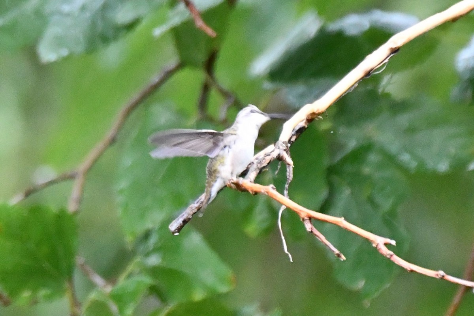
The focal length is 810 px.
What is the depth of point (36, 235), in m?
0.449
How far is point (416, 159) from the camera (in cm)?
45.9
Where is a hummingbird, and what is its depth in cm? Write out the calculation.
Pixel: (215, 147)
Edge pixels: (153, 157), (286, 116)
Apparent span = sqrt((286 - 153)^2 + (157 - 116)^2) = 139 px
Physical span ≈ 7.1 cm
Distance from the camera = focal length * physical span / apparent span = 810 * 7.1 / 139 = 41.4 cm
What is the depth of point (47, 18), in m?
0.462
